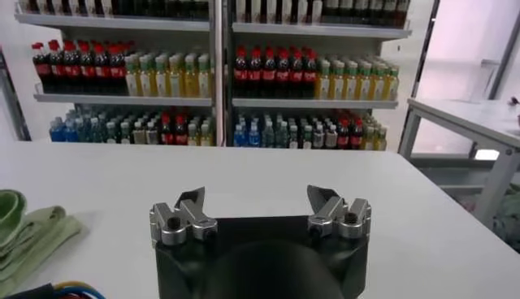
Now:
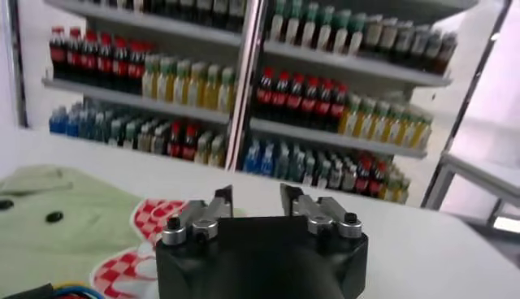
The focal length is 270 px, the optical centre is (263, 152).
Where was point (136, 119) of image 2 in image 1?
[128, 117]
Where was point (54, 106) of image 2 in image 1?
[51, 117]
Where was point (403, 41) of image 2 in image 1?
[361, 0]
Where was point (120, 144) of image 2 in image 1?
[118, 142]
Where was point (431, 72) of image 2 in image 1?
[392, 26]
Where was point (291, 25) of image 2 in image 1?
[254, 3]
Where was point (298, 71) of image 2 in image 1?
[269, 45]
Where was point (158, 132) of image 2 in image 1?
[151, 125]
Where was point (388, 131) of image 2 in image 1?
[360, 88]
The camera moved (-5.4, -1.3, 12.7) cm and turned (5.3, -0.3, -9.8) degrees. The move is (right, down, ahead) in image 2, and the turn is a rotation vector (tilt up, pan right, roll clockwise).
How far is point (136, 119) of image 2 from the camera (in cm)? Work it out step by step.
In image 1: (128, 117)
Lens distortion: small
With the camera's turn undone = (128, 117) rotated by (-5.3, 0.3, 9.8) degrees = (137, 120)
Parallax in x = 137 − 136 = 1 px, too small to triangulate
Depth by eye ≈ 145.0 cm
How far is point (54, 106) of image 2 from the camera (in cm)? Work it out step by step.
In image 1: (51, 117)
Lens distortion: small
With the camera's turn undone = (51, 117) rotated by (-5.3, 0.3, 9.8) degrees = (63, 107)
Parallax in x = 63 − 54 = 9 px, too small to triangulate
Depth by eye ≈ 143.9 cm
